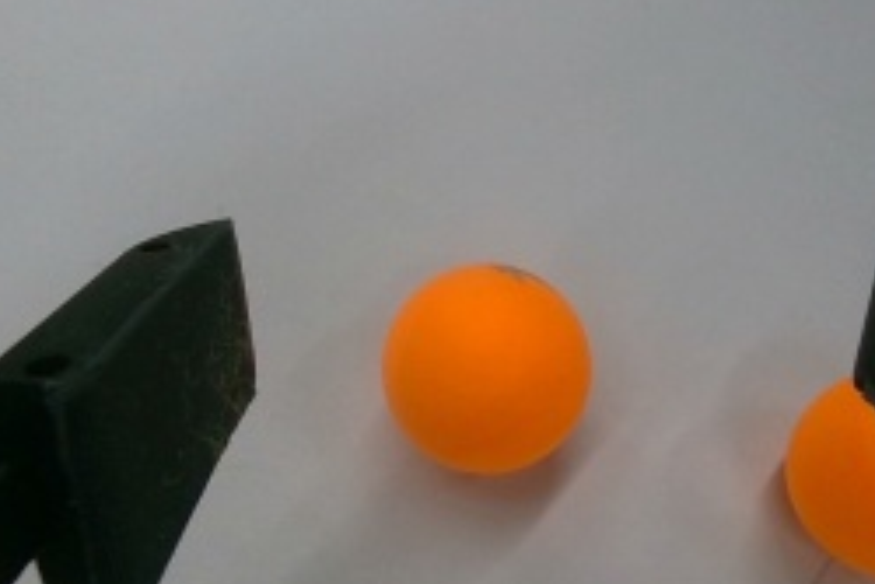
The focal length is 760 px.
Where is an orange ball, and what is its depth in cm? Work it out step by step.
Position in the image: (488, 344)
Endpoints: (383, 370), (589, 370)
Span in the image = 589 - 383 = 206 px
Physical span: about 3.7 cm
Distance from the camera = focal length * physical span / span in the image = 760 * 3.7 / 206 = 13.7 cm
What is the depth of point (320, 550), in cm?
14.5
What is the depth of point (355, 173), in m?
0.190
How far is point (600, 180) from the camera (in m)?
0.199
